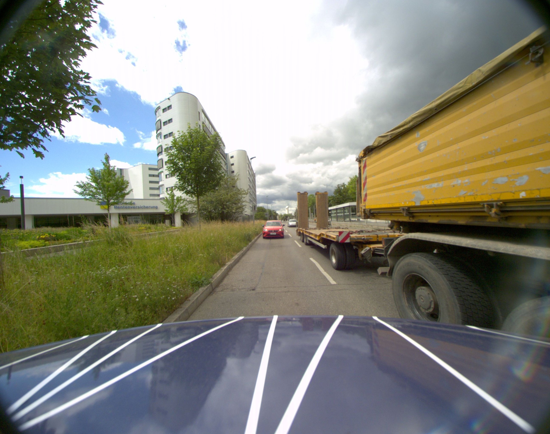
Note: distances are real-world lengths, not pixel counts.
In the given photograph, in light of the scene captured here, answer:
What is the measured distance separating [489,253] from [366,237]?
4032 mm

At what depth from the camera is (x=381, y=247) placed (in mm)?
5106

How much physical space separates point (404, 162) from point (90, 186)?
68.4 feet

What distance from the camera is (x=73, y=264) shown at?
187 inches

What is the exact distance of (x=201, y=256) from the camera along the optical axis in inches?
252

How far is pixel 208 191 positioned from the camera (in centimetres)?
1145

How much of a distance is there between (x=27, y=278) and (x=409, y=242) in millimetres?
7681

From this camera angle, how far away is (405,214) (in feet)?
7.55

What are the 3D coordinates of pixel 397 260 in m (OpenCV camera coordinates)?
(1.68, 0.57, 2.67)

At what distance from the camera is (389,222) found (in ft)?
8.85

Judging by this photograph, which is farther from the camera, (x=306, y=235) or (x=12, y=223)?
(x=12, y=223)

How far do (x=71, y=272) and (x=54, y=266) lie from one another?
471 millimetres

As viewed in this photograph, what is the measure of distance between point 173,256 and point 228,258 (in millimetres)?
1966

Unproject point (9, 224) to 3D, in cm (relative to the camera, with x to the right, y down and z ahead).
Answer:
(-4553, 95, 3299)

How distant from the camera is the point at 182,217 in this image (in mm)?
42728

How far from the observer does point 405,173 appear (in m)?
2.28

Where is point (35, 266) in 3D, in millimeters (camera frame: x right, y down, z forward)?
(-6157, 1218, 4938)

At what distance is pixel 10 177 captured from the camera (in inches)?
525

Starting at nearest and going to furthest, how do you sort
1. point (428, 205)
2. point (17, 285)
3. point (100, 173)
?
1. point (428, 205)
2. point (17, 285)
3. point (100, 173)

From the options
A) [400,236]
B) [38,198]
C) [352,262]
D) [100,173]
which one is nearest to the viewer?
[400,236]

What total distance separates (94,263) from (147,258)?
48.9 inches

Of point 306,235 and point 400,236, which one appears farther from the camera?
point 306,235

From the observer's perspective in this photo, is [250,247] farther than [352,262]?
Yes
